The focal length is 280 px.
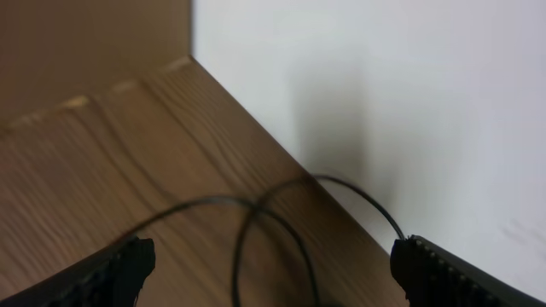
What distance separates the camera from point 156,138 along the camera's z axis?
0.992 ft

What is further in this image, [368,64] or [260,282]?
[260,282]

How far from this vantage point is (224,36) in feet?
1.021

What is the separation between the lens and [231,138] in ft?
1.068

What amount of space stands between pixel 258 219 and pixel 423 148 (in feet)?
0.541

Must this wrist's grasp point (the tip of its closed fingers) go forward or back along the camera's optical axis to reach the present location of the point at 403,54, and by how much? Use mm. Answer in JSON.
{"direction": "forward", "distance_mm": 87}

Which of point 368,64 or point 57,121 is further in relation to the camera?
point 57,121

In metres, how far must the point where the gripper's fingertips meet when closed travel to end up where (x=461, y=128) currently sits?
0.158

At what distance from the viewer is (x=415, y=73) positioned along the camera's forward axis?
0.183 metres

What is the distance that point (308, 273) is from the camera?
0.267m

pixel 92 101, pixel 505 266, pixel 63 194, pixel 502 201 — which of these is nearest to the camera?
pixel 502 201

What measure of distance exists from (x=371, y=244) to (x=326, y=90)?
0.173 meters

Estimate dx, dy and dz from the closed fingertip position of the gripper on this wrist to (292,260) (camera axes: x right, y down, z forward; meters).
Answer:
(0.018, 0.071, 0.175)

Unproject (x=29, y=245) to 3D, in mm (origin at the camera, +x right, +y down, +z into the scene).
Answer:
(-202, 75, 226)

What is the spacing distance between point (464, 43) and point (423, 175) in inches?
3.98

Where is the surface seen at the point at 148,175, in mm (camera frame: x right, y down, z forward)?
(-128, 22, 280)

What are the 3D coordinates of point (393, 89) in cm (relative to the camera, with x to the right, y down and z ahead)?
(8.6, -4.7, 20.0)

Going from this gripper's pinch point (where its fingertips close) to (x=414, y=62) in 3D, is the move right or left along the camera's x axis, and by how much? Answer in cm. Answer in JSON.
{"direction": "right", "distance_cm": 9.2}

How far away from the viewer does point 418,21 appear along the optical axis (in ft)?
0.548

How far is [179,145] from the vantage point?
0.305 meters

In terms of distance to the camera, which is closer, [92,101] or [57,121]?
[57,121]

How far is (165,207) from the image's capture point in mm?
267

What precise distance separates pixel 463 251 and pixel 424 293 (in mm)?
182

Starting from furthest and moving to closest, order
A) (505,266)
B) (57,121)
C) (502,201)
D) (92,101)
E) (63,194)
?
(92,101), (57,121), (63,194), (505,266), (502,201)

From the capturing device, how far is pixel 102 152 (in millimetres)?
280

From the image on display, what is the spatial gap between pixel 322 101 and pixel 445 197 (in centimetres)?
12.7
